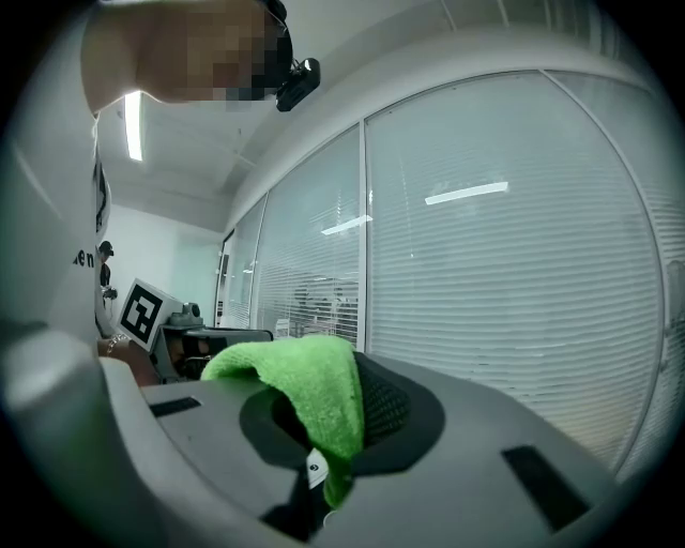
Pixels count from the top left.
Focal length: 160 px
Can you estimate how far pixel (x=356, y=288) is from pixel (x=425, y=241), in millimeters?

298

Which is the closer of the two, pixel (x=425, y=241) or pixel (x=469, y=270)?

pixel (x=469, y=270)

Estimate how far from the lens pixel (x=356, y=288) is. Give it in millimeters.

617

Can you tell if pixel (x=480, y=182) is more than 200 mm away from the camera?

Yes

Given pixel (x=456, y=360) and pixel (x=447, y=139), return the one farther from the camera.

pixel (x=447, y=139)

From the camera, how far is pixel (x=355, y=225), in millimeters?

663

